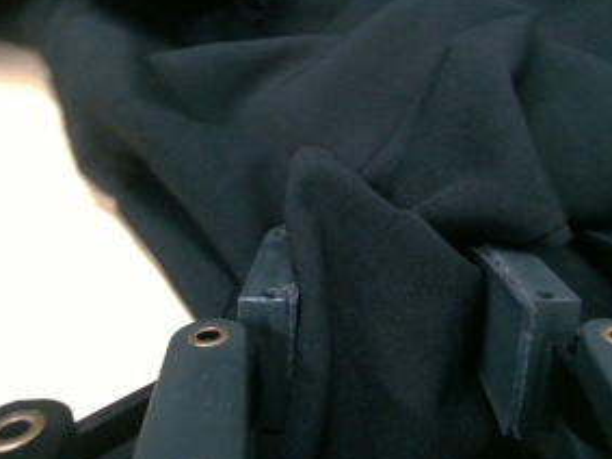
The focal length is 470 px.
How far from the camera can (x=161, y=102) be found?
0.558 ft

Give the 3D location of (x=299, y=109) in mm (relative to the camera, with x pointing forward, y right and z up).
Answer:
(149, -2, 38)

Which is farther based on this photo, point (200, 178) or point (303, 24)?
point (303, 24)

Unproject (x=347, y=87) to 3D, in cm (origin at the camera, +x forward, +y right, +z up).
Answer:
(14.7, 1.3, 4.5)

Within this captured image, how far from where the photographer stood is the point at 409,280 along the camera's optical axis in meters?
0.09

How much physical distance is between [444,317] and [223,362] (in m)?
0.04

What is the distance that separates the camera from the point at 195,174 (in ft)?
0.47

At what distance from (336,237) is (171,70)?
115 mm

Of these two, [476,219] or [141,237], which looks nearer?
[476,219]

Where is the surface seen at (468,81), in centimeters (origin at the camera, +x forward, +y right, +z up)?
(12.1, 4.3, 3.9)

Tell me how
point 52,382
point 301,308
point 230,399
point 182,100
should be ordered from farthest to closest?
point 182,100 > point 52,382 > point 301,308 > point 230,399

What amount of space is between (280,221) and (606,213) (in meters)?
0.08

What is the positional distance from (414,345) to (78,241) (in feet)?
0.39

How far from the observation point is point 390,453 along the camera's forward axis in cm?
8.1

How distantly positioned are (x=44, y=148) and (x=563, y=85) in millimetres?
179

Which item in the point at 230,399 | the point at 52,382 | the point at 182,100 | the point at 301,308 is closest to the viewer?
the point at 230,399

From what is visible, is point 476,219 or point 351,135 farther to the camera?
point 351,135

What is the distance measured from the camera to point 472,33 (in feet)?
0.44

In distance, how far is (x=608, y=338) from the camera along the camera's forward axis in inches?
2.60

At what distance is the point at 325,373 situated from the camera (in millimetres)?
79

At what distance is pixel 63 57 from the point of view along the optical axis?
0.640 feet

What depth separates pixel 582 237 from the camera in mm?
108

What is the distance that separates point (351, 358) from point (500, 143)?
6.0 cm
